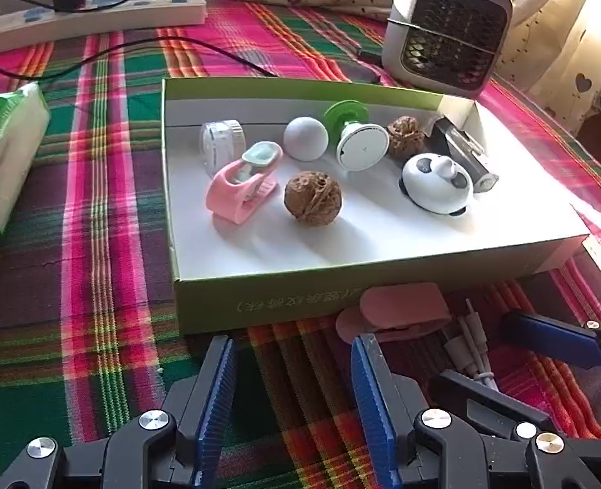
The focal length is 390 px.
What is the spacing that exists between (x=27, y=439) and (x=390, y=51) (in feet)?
1.281

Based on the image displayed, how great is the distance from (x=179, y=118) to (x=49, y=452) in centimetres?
20.3

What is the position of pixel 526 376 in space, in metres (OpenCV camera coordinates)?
(0.113, 0.066, 0.162)

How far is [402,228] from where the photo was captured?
0.209 m

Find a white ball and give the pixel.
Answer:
[306,137]

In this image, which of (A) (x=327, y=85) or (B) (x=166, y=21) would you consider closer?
(A) (x=327, y=85)

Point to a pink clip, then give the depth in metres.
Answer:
(243, 189), 0.170 metres

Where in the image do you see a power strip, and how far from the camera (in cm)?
(92,16), 30.6 cm

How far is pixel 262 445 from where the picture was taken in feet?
0.404

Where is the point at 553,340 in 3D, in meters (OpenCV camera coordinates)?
(0.119, 0.045, 0.150)

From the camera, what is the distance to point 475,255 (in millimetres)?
159

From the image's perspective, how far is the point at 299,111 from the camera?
24.3cm

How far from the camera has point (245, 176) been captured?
0.184m

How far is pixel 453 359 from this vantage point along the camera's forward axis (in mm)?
159

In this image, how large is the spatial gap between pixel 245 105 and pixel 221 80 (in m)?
0.023

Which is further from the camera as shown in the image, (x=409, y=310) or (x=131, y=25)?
(x=131, y=25)

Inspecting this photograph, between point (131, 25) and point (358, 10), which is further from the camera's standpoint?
point (358, 10)

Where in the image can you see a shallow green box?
[355, 304]

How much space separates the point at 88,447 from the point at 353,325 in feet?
0.363

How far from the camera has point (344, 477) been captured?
0.395 ft

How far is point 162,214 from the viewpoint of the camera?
18.0cm

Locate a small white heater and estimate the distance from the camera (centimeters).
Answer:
(450, 27), 30.2 centimeters
